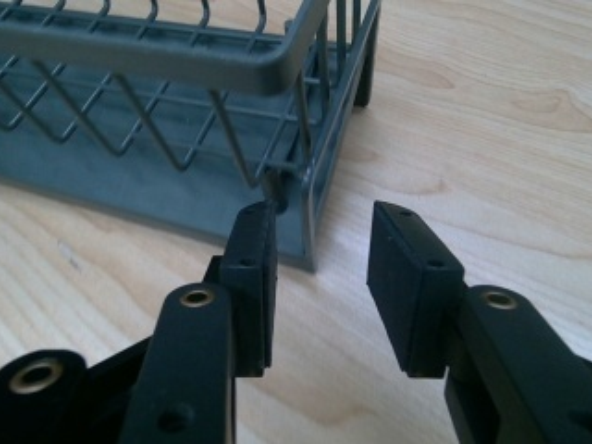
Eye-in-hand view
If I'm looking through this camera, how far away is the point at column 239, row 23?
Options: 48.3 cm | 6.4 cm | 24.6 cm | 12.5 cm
24.6 cm
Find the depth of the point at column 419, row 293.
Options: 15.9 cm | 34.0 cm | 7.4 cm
7.4 cm
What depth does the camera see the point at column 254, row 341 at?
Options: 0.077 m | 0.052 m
0.077 m
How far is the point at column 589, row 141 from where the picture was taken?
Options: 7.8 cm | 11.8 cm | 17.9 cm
17.9 cm
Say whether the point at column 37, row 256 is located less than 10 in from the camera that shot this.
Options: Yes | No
Yes
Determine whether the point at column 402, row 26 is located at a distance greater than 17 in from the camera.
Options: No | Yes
No
